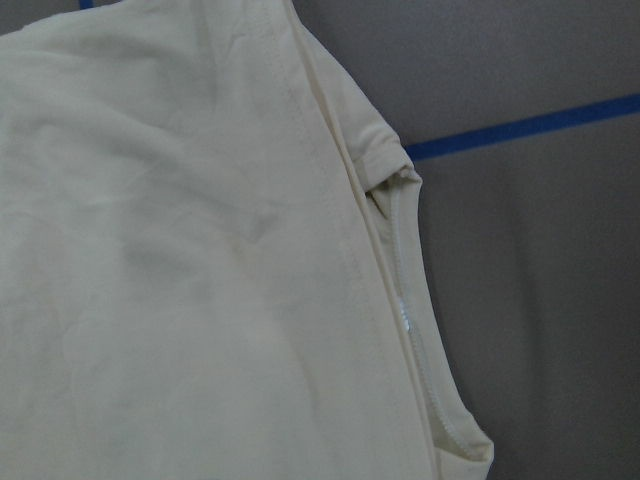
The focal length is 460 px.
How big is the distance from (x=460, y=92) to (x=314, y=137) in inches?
3.39

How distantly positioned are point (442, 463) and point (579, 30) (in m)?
0.25

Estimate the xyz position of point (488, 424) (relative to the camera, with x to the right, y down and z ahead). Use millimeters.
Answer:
(92, 102, 254)

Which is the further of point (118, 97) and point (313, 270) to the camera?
point (118, 97)

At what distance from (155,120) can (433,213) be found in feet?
0.59

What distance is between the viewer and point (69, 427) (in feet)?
0.97

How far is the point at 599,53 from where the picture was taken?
24.9cm

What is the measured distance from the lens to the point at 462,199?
0.26 meters

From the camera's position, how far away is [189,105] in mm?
286

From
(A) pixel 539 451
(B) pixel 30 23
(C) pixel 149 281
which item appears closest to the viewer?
(A) pixel 539 451

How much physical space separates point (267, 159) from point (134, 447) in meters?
0.20

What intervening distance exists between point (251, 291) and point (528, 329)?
15.7 centimetres

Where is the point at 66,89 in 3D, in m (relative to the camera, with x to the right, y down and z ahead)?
(-0.166, -0.097, 0.301)

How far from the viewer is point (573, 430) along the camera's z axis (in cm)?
24.6

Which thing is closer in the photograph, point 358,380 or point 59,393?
point 358,380

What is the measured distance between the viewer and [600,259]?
0.808 feet

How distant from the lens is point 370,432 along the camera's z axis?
261 mm

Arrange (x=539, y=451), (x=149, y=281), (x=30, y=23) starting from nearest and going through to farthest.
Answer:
1. (x=539, y=451)
2. (x=149, y=281)
3. (x=30, y=23)

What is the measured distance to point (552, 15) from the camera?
0.25 m

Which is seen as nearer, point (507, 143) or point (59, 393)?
point (507, 143)

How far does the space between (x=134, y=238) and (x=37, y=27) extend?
0.511 ft

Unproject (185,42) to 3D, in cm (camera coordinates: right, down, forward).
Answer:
(-8.6, -12.4, 29.2)

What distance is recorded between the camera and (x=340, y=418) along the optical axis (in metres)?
0.26
